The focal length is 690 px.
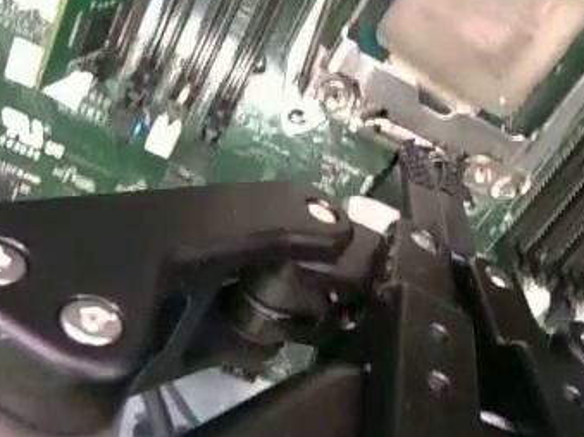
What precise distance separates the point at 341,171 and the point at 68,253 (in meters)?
0.124

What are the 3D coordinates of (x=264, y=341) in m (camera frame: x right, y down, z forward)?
(-0.004, 0.019, 0.108)

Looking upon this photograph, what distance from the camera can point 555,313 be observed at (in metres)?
0.195

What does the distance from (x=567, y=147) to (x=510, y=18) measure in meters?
0.045

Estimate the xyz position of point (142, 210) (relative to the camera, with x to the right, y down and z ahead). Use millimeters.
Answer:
(-20, -1, 93)

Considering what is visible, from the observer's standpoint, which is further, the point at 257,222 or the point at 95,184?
the point at 95,184

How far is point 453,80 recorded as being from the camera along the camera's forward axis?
0.560ft

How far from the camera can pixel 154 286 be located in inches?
3.18

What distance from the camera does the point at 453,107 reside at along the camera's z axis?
175 millimetres

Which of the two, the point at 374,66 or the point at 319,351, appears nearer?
the point at 319,351

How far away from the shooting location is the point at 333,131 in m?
0.189

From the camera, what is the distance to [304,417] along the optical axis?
0.076 metres

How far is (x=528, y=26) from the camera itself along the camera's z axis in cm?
16.1

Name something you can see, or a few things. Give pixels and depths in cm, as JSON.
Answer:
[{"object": "cover", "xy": [391, 109], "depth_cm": 17.8}, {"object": "cpu", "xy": [486, 6], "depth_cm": 15.9}]

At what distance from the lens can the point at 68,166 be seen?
203 millimetres

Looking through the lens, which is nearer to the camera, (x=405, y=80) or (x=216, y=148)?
(x=405, y=80)

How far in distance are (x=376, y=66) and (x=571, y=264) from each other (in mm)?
88

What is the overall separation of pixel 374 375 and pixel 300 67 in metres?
0.111
